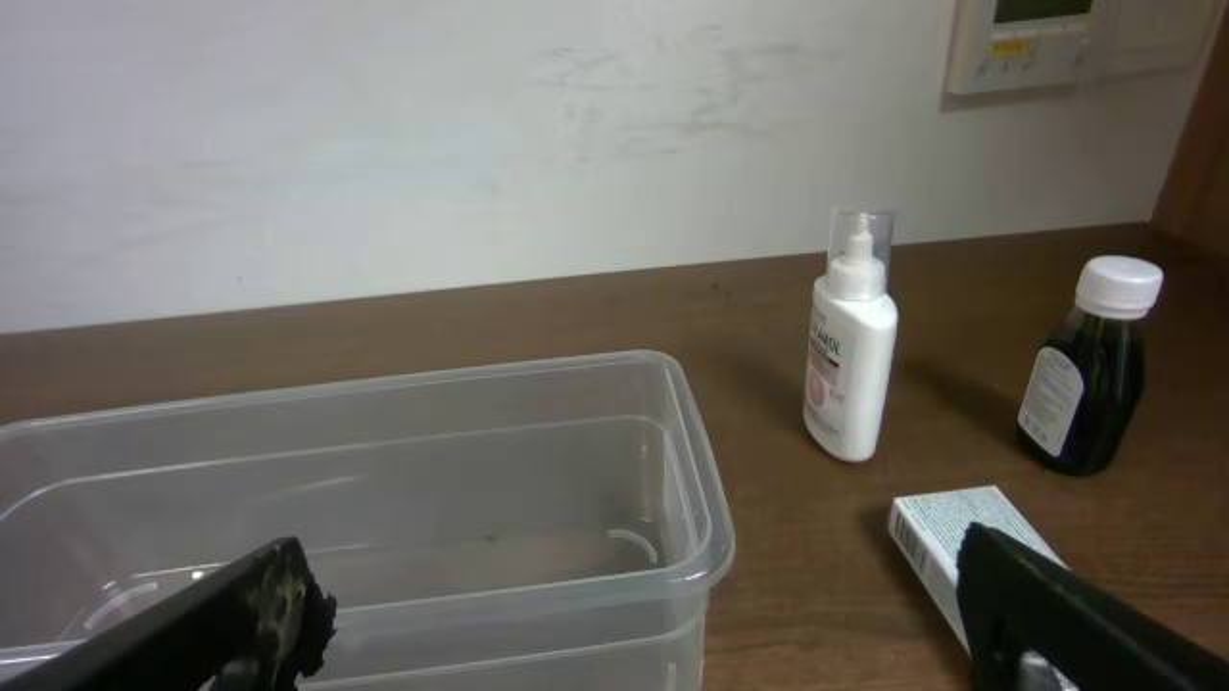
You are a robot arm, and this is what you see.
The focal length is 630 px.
Which way does the white cap at (x=1118, y=288) slide in the picture if it's pulled away from the white pump bottle at (x=851, y=350), left or right?
right
Looking through the camera, which side of the white cap at (x=1118, y=288) does the white pump bottle at (x=851, y=350) not sit on, right or left?
right
